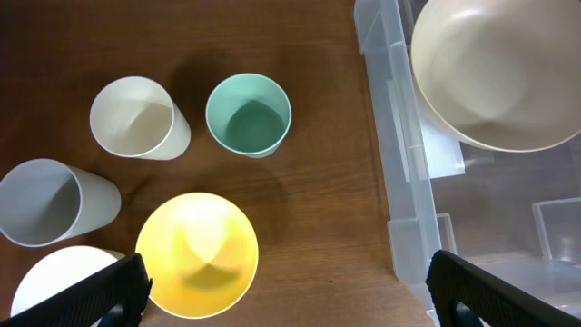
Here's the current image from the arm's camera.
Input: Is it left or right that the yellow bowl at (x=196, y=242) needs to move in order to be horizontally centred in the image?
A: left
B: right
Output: B
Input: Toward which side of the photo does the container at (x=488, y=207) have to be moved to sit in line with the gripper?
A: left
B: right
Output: A
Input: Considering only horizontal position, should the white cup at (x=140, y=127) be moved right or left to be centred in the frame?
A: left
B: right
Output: B
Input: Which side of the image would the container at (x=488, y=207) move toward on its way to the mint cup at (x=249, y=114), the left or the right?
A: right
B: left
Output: B
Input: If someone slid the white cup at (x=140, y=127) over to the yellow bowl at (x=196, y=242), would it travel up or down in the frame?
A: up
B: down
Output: B
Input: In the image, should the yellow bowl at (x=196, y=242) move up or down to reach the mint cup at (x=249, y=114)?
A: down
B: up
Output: B
